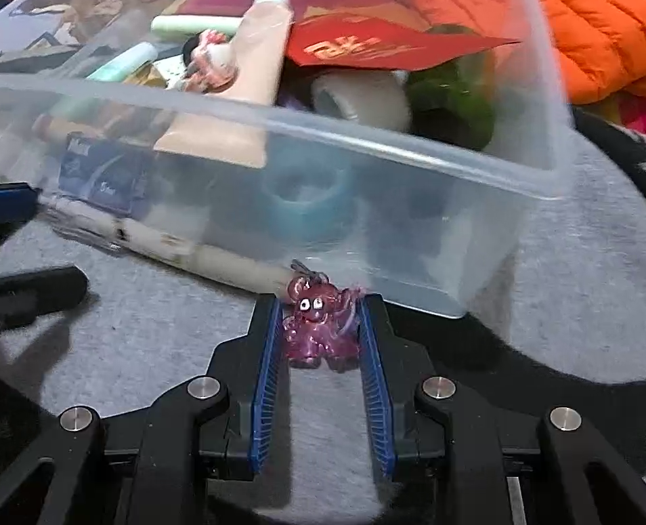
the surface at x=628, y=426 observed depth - 10.9 cm
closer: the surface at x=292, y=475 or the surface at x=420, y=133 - The surface at x=292, y=475
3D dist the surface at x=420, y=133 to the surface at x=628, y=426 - 13.3 cm
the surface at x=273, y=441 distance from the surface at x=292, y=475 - 1.2 cm
